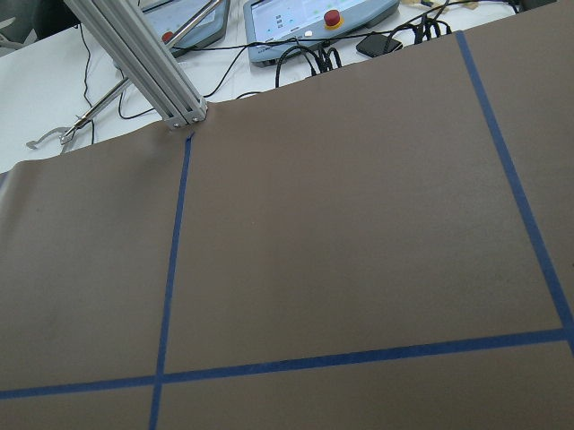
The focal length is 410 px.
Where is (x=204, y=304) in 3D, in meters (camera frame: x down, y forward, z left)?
(0.103, 0.473, 0.096)

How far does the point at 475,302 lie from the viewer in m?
0.372

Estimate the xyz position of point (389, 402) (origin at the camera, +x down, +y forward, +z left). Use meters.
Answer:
(0.163, 0.356, -0.087)

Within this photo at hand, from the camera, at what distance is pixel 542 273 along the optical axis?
36.5cm

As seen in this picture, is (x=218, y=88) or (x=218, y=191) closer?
(x=218, y=191)

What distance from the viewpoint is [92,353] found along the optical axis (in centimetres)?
49.2

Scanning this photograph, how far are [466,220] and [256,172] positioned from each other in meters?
0.264

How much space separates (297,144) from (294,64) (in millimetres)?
312

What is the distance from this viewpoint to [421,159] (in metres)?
0.469

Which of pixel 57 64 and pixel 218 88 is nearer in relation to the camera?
pixel 218 88

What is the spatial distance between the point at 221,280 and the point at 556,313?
330 millimetres

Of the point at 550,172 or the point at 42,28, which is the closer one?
the point at 550,172

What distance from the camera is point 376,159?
0.490 meters

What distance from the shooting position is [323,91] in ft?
1.899

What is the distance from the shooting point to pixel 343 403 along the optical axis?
368 millimetres

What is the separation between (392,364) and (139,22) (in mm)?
475

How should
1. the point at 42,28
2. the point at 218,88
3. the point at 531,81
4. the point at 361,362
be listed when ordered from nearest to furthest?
the point at 361,362 → the point at 531,81 → the point at 218,88 → the point at 42,28

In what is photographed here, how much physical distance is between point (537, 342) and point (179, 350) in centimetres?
34.5

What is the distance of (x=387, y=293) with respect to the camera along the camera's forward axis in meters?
0.405

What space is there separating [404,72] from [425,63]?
2.8 cm

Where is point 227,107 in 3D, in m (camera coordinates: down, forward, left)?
(-0.163, 0.632, 0.092)

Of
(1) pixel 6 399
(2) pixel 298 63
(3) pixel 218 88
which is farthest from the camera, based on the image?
(3) pixel 218 88

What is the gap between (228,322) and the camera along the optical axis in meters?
0.449
